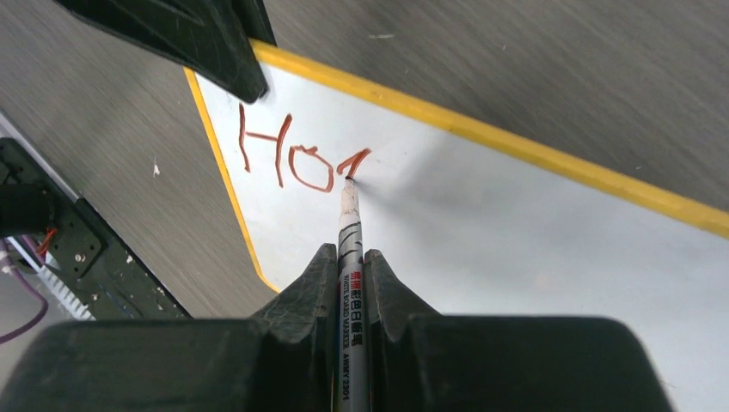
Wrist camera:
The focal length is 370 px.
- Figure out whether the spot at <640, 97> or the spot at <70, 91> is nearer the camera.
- the spot at <640, 97>
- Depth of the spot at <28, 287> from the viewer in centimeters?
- 48.1 cm
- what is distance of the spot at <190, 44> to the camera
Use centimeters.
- 15.2 cm
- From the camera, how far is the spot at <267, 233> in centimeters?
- 28.6 cm
